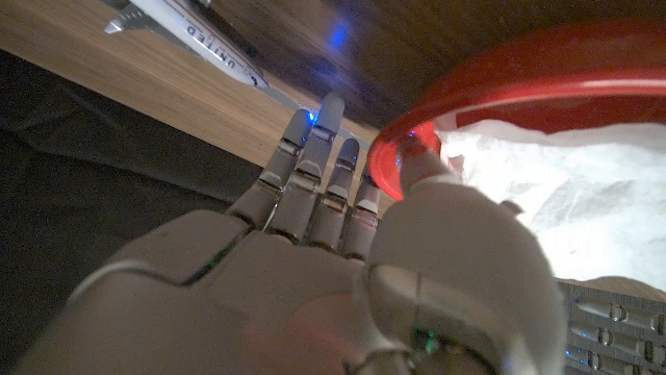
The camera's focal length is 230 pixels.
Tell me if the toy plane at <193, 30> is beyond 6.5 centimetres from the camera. yes
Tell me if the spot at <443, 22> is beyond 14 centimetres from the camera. no
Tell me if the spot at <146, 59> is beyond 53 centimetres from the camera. no
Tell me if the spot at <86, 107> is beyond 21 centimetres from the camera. yes
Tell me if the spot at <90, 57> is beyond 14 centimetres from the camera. yes
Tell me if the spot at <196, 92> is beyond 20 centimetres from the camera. yes
